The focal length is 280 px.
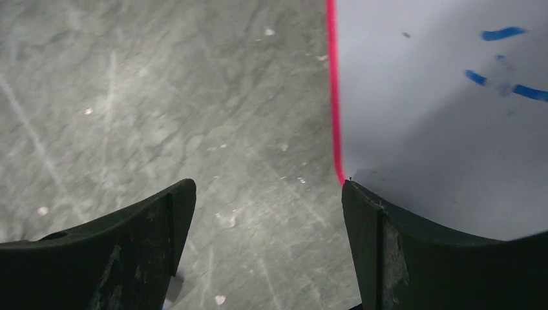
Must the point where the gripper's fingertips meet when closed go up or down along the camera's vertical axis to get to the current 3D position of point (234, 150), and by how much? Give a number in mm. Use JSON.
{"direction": "up", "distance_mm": 21}

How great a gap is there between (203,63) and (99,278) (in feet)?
0.453

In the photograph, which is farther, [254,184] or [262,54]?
[254,184]

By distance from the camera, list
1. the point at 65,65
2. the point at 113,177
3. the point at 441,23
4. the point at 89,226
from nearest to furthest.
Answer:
1. the point at 89,226
2. the point at 441,23
3. the point at 65,65
4. the point at 113,177

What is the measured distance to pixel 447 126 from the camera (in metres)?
0.181

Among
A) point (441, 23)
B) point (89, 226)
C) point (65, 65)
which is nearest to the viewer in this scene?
point (89, 226)

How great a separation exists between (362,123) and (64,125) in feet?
0.675

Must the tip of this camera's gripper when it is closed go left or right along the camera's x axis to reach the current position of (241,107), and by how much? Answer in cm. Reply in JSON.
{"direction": "left", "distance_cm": 1.9}

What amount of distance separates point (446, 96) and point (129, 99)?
20.5 centimetres

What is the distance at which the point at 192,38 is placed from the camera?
0.563 ft

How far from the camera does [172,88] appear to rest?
0.600ft

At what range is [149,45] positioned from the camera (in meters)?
0.174

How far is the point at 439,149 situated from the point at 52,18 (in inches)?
10.26

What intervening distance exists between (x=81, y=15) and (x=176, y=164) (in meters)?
0.108

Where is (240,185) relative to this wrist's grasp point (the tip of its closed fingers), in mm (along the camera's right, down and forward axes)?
(-22, 4, 54)

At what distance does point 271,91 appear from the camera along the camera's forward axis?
180mm

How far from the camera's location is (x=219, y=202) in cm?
20.9

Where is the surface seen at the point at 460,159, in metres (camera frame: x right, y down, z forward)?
(0.122, 0.004, 0.187)

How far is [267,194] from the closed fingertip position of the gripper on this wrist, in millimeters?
56

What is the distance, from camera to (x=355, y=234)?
0.123 m

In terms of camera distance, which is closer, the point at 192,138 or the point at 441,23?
the point at 441,23

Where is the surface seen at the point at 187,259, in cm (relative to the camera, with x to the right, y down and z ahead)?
(-7.5, 8.7, 22.9)

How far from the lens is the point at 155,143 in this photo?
0.196 meters

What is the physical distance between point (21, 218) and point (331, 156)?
252mm

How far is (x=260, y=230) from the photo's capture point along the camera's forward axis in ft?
0.706

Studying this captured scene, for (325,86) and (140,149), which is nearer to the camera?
(325,86)

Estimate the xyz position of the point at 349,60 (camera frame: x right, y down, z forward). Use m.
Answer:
(0.043, -0.057, 0.171)
